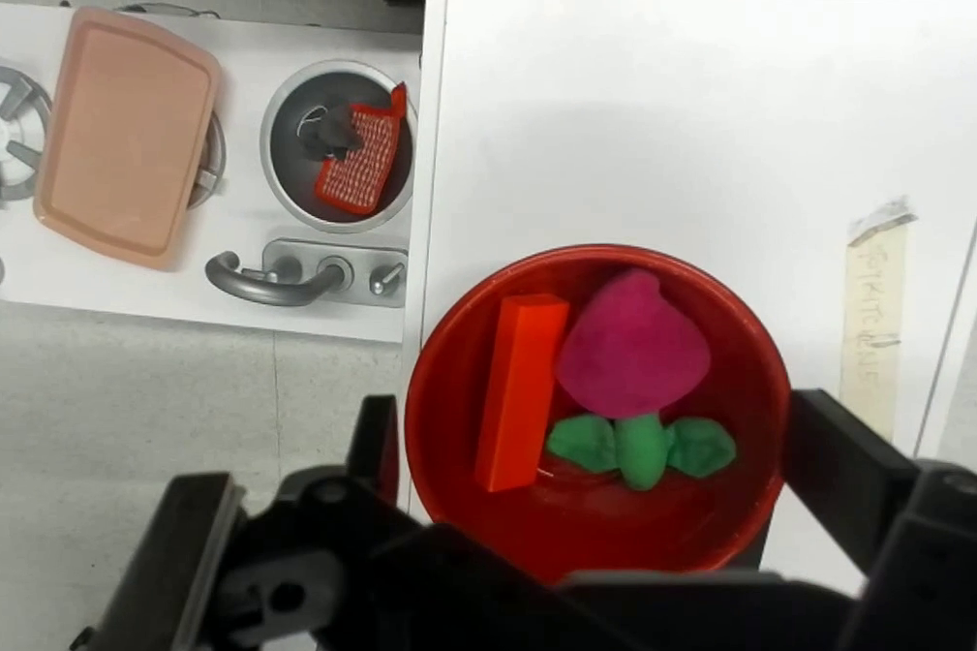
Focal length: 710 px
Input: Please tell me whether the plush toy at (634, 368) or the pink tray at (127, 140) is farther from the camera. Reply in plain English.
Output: the pink tray
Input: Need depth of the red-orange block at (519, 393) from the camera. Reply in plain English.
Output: 31.8 cm, roughly.
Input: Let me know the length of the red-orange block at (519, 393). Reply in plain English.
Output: Probably 9.2 cm.
